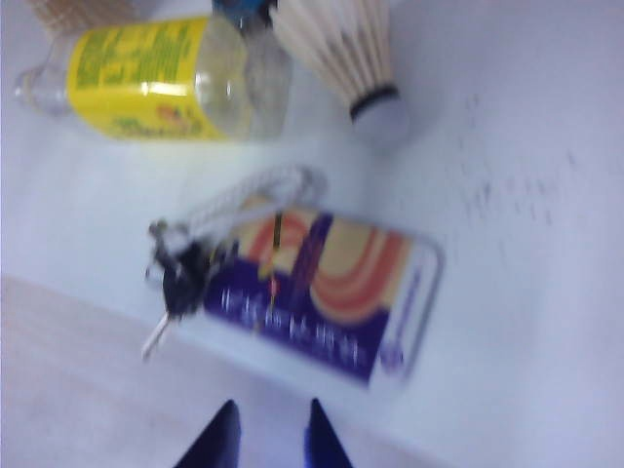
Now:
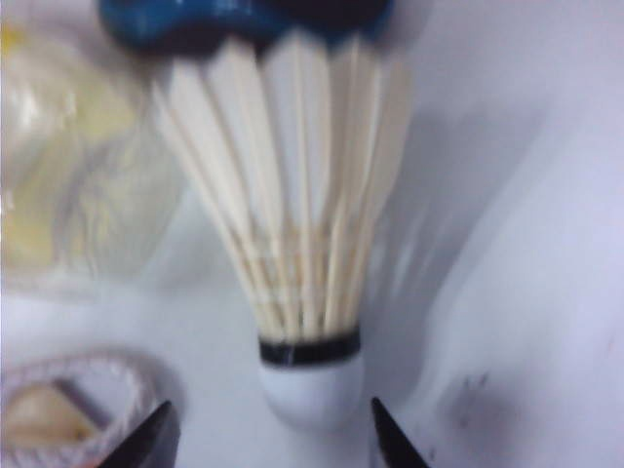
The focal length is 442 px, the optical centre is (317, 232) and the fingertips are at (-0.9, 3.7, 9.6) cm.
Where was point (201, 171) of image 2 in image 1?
[301, 32]
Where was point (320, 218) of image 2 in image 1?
[358, 26]
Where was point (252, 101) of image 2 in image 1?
out of view
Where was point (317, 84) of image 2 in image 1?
out of view
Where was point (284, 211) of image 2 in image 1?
[340, 30]
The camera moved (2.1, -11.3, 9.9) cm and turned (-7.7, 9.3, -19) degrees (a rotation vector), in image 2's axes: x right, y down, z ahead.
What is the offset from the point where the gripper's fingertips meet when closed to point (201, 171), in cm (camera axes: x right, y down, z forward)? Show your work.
Match in image 1: (301, 32)
Lens distortion: small
Without the rotation = (301, 32) rotated by (7.7, -9.3, 19) degrees = (308, -51)
Shift in y = -51 - 171 = -222 px
Pixels from centre = -51 - 232 = -283 px
Depth = (focal length · move down - pixels from centre · move ahead) / shift = (442 · (-11.3) - (-283) · 9.9) / (-222) = (-4994.6 - (-2801.7)) / (-222) = -2192.9 / (-222) = 9.9 cm
Right of the camera = (x - centre x) · depth / focal length = (201 - 317) · 9.9 / 442 = -2.6 cm
Down from the camera = (y - centre y) · depth / focal length = (171 - 232) · 9.9 / 442 = -1.4 cm
Offset = (right, down, depth) - fingertips = (-2.6, -1.4, 9.9) - (-0.9, 3.7, 9.6) = (-1.7, -5.1, 0.3) cm
Would closing now pinch that exact spot? no
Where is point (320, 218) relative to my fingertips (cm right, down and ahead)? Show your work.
Match in image 1: (358, 26)
Lens distortion: small
Without the rotation = (358, 26) rotated by (7.7, -9.3, 19) degrees = (367, -32)
Shift in y = -32 - 218 = -250 px
Pixels from centre = -32 - 232 = -264 px
Depth = (focal length · move down - pixels from centre · move ahead) / shift = (442 · (-11.3) - (-264) · 9.9) / (-250) = (-4994.6 - (-2613.6)) / (-250) = -2381 / (-250) = 9.5 cm
Right of the camera = (x - centre x) · depth / focal length = (320 - 317) · 9.5 / 442 = 0.1 cm
Down from the camera = (y - centre y) · depth / focal length = (218 - 232) · 9.5 / 442 = -0.3 cm
Offset = (right, down, depth) - fingertips = (0.1, -0.3, 9.5) - (-0.9, 3.7, 9.6) = (1.0, -4.0, -0.1) cm
Would closing now pinch that exact spot? no
